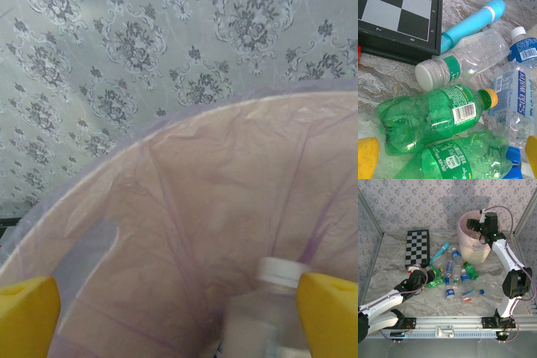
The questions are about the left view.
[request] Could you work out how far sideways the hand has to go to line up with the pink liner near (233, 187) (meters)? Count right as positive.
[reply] 0.042
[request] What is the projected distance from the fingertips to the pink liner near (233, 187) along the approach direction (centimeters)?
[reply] 11.8
